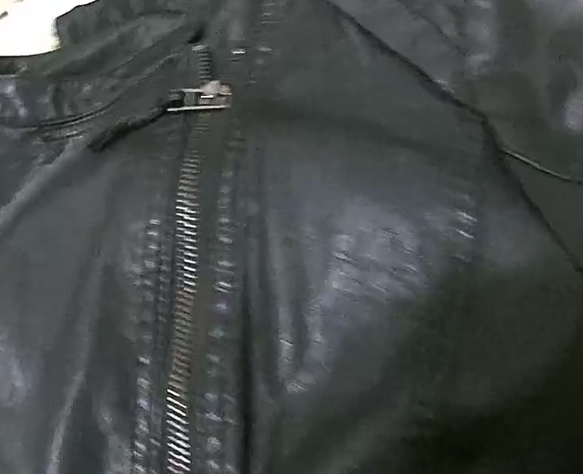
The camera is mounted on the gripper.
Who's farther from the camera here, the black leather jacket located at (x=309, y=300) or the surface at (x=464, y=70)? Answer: surface at (x=464, y=70)
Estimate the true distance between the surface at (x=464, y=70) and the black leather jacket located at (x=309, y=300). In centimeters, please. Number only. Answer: 11.2
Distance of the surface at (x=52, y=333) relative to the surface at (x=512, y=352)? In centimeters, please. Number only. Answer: 16.7
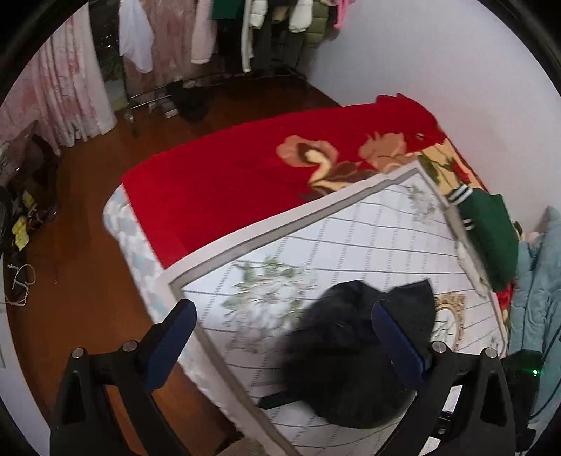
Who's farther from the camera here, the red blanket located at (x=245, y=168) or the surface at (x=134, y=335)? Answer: surface at (x=134, y=335)
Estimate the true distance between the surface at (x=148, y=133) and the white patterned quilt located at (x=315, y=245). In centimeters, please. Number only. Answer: 113.3
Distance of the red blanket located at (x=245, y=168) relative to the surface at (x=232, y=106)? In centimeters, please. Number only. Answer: 101.6
